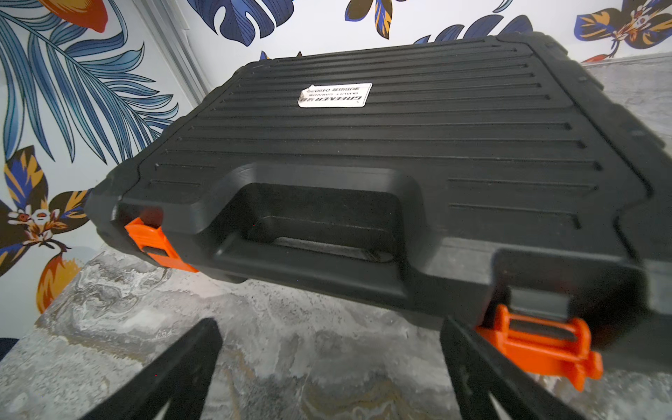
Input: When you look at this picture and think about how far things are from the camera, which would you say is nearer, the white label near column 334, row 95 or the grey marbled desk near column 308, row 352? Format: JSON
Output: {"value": "grey marbled desk"}
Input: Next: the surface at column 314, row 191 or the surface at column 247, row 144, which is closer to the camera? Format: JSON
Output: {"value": "surface at column 314, row 191"}
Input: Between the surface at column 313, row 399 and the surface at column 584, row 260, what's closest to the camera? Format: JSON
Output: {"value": "surface at column 584, row 260"}
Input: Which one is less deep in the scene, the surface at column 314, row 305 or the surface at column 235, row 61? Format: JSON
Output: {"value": "surface at column 314, row 305"}
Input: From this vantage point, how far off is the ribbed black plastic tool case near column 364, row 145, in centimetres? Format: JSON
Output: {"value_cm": 15.3}
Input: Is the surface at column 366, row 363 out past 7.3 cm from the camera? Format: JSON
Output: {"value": true}
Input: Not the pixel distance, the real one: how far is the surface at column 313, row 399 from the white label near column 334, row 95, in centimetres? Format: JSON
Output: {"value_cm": 20.8}
